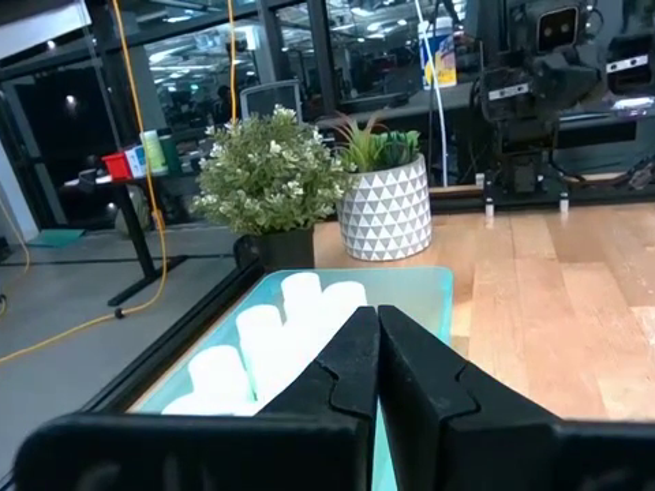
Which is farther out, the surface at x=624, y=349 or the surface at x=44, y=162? surface at x=44, y=162
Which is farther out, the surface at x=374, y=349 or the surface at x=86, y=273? surface at x=86, y=273
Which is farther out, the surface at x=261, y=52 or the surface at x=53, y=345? surface at x=261, y=52
